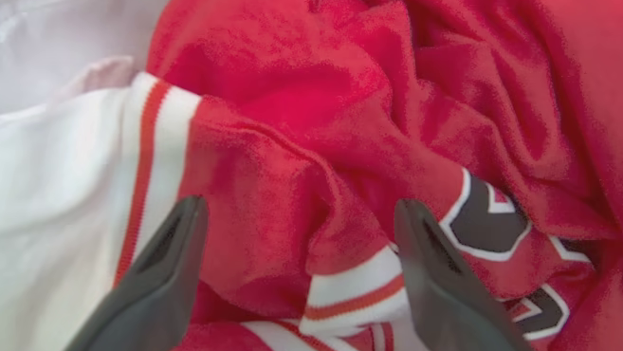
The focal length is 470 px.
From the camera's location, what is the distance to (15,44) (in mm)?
109

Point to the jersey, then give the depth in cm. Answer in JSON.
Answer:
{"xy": [486, 221], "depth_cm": 13.5}

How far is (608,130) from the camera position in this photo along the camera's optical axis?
4.83 inches

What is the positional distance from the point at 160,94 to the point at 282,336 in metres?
0.073

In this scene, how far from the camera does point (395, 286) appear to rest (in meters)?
0.110

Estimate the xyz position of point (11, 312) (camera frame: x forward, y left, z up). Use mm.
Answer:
(113, 77, -35)

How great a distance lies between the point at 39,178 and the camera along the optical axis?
0.346 feet

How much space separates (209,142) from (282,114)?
1.9 cm

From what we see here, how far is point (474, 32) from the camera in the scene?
128 mm

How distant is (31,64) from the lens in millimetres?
113

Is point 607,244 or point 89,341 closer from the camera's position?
point 89,341

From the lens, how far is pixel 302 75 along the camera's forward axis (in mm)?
115

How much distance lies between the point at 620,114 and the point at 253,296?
107 mm

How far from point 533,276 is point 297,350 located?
8.0 centimetres

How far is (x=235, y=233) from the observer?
115mm

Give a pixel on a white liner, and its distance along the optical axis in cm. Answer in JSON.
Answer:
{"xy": [41, 22], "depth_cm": 11.2}

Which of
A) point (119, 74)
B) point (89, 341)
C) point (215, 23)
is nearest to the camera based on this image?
point (89, 341)

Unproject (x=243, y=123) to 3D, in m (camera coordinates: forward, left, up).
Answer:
(0.108, 0.016, 0.012)

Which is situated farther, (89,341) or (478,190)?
(478,190)
